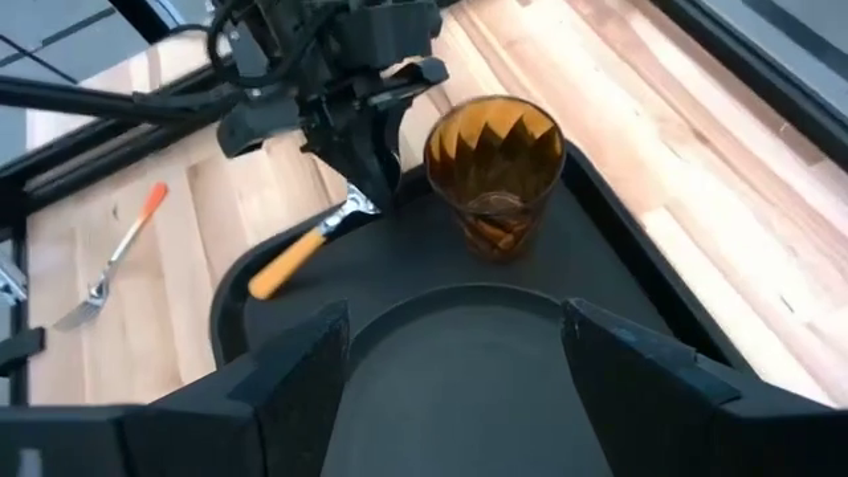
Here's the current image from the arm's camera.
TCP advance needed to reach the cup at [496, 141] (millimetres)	233
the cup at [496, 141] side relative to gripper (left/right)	right
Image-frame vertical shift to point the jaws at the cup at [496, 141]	up
